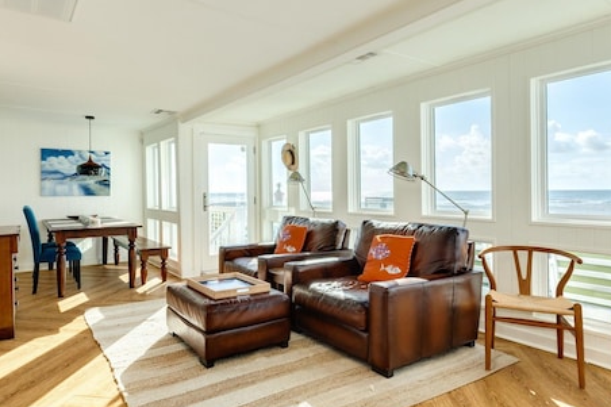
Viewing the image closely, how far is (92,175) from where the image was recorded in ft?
18.2

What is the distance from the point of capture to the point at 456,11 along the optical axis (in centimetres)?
225

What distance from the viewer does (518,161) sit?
3.23 m

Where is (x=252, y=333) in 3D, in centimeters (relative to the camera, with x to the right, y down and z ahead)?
(-37, 88, 274)

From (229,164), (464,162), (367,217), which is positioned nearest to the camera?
(464,162)

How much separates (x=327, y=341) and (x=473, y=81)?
245cm

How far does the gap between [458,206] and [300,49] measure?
187cm

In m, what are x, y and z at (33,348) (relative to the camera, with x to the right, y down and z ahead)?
(-2.03, 1.08, 2.88)

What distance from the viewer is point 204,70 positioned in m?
3.54

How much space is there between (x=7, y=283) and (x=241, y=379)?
2.04 m

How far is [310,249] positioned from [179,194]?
2.21 metres

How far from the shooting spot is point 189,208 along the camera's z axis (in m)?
5.33

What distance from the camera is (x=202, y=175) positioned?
542cm

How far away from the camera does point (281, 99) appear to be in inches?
182

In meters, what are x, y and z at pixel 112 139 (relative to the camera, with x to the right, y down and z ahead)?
(-3.13, -1.03, 6.24)

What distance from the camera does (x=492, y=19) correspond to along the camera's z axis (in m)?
2.70

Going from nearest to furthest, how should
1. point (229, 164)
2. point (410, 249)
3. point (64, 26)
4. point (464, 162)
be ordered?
point (64, 26)
point (410, 249)
point (464, 162)
point (229, 164)

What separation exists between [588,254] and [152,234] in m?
5.68

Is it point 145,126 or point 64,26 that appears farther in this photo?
point 145,126

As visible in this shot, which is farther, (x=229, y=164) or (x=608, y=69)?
(x=229, y=164)

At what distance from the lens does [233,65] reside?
3421mm

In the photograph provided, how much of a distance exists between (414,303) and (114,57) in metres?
2.93

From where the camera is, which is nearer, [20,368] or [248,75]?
[20,368]
